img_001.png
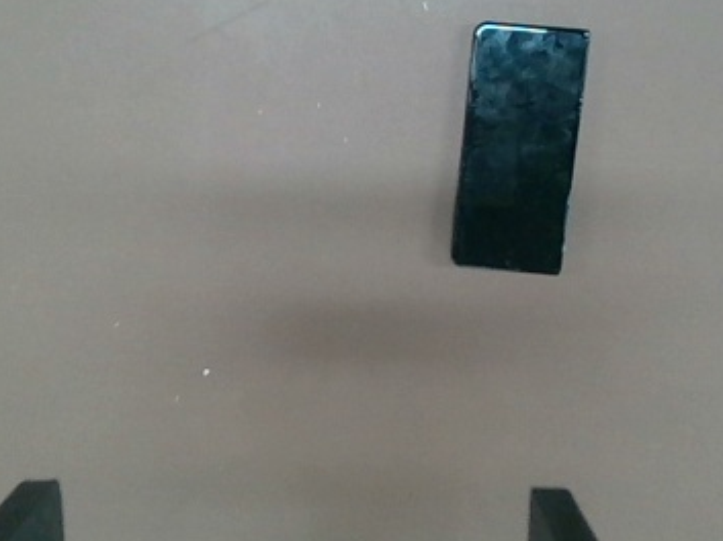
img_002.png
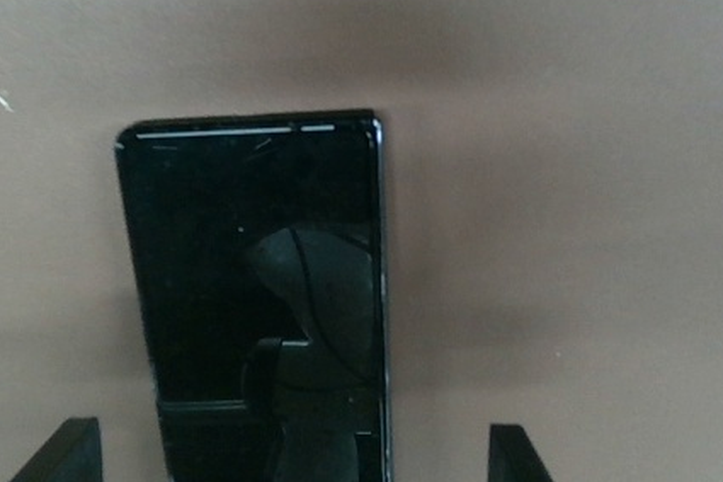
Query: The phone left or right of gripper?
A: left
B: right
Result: A
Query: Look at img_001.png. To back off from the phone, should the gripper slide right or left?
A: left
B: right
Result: A
